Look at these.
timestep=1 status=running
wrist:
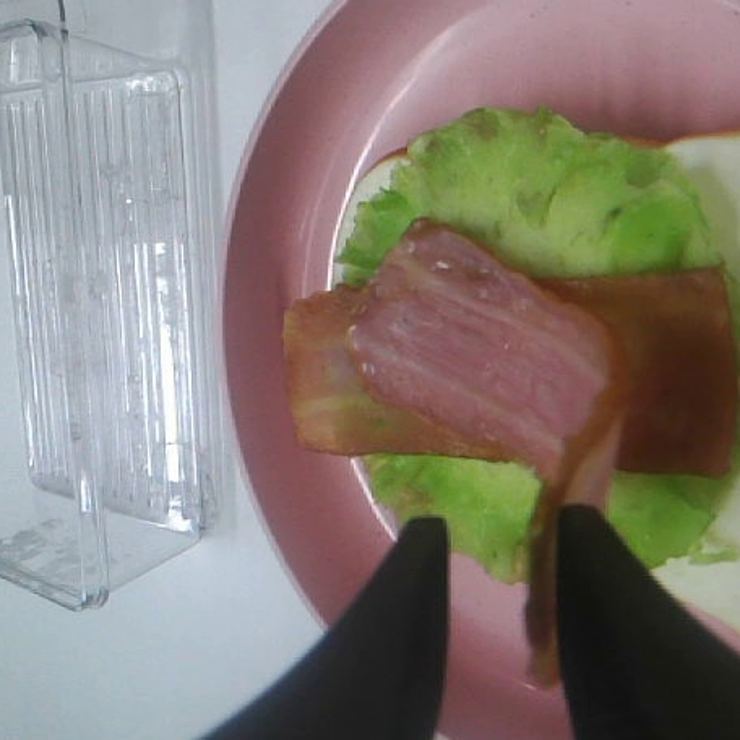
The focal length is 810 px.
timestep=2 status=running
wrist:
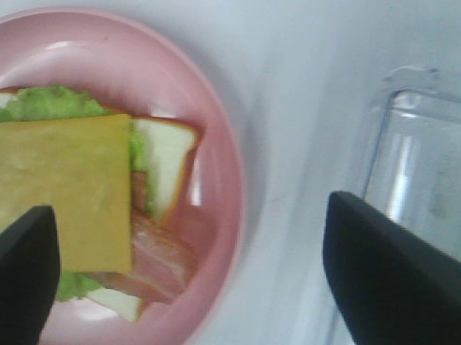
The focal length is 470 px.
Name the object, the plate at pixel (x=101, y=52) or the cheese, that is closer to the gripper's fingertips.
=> The cheese.
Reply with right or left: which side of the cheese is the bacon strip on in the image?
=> Right.
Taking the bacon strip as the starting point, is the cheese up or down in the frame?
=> Up.
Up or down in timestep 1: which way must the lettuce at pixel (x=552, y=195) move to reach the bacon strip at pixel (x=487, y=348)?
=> Down.
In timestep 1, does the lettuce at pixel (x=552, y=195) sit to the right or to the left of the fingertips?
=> Right.
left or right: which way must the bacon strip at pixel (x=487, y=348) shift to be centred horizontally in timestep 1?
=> Left.
